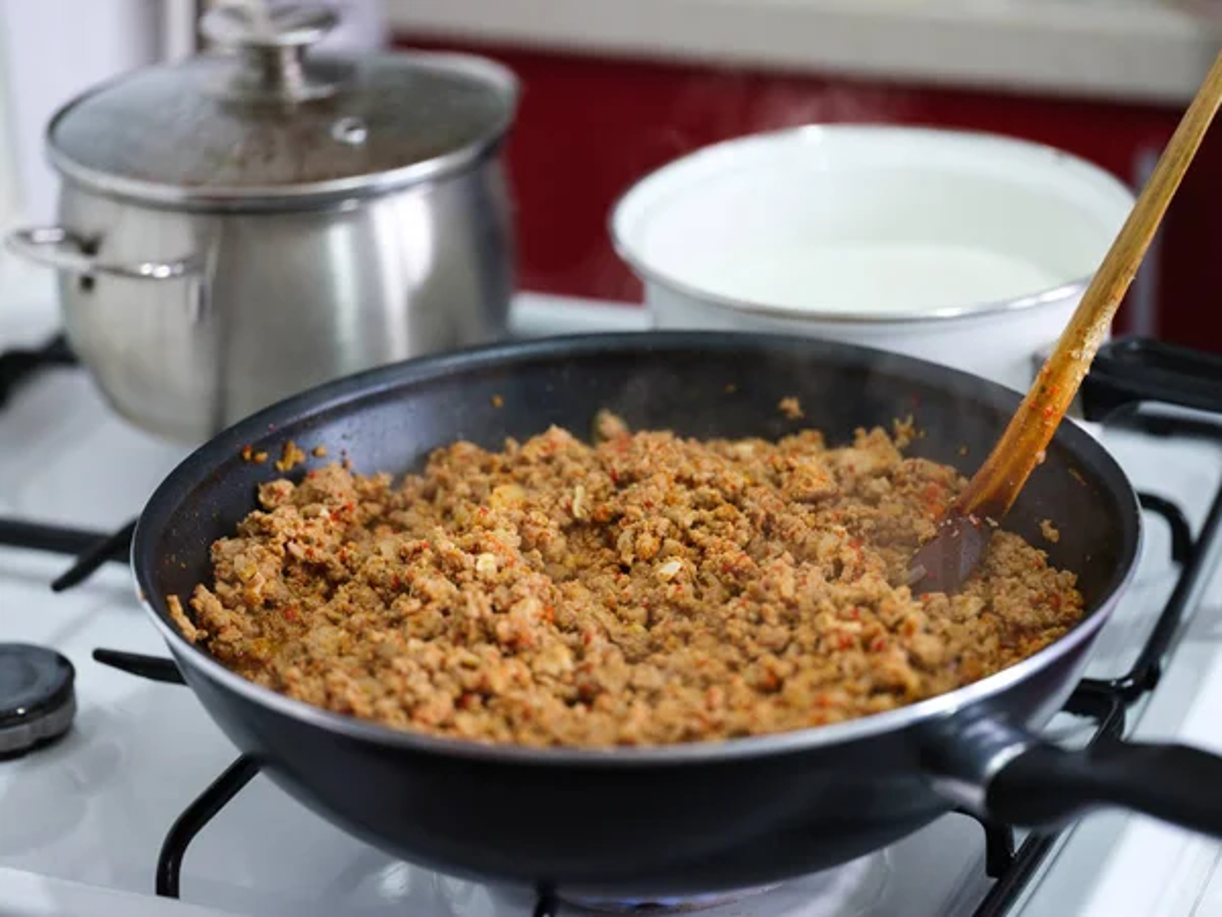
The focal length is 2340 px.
<question>Give the depth of the browned minced meat located at (618, 587) relative to the camera.</question>
<answer>0.680 metres.</answer>
<question>Answer this for the image: pixel (416, 380) closer to the camera than pixel (359, 76)? Reply YES or NO.</question>
<answer>YES.</answer>
<question>What's the distance from my viewpoint to pixel (508, 398)?</question>
<answer>0.775 metres.</answer>
<question>Pixel (416, 380) from the browned minced meat located at (618, 587), distance?</question>
<answer>0.118 metres.</answer>
<question>What is the distance between the camera and pixel (607, 589)?</question>
<answer>0.678 metres.</answer>
<question>Checking: how far is pixel (607, 589) from pixel (359, 76)?</question>
<answer>0.313 metres.</answer>
